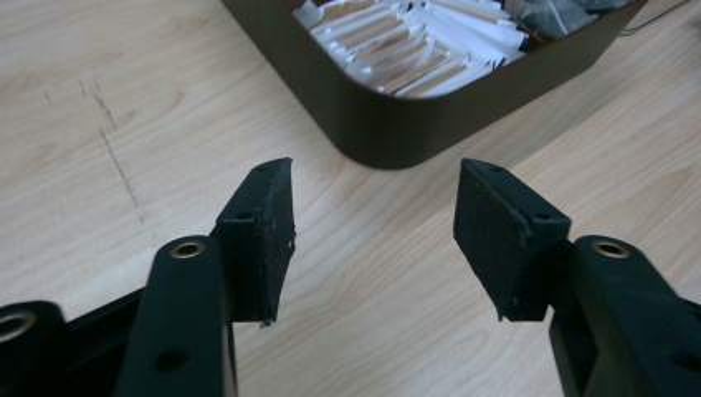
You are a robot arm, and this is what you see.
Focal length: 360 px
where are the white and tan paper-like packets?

in the dark container with rounded corners

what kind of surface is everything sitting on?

a light wood-grain surface

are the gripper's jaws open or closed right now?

the jaws are open with nothing between them.

Please tell me the depth of the tray at <389, 138> as seen from the camera. A rough figure will do.

19 centimetres

